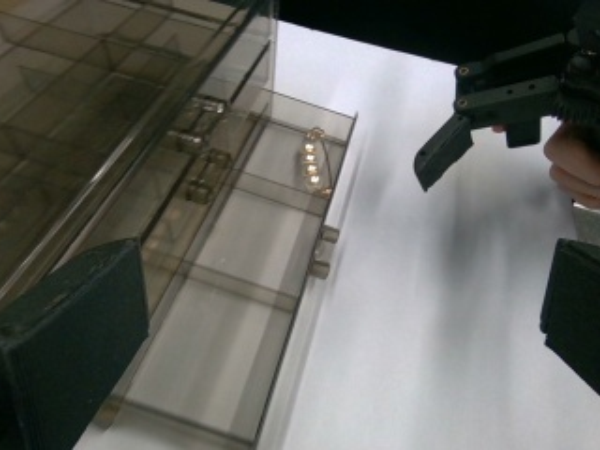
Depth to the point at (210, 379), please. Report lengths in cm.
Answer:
20.4 centimeters
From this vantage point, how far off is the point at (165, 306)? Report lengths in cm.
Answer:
22.0 centimeters
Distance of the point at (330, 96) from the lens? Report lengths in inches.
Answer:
13.6 inches
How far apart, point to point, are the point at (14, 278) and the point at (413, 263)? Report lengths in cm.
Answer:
21.1 centimeters
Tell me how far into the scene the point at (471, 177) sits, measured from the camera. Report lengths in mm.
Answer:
309 millimeters
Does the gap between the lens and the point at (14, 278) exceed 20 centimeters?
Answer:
No
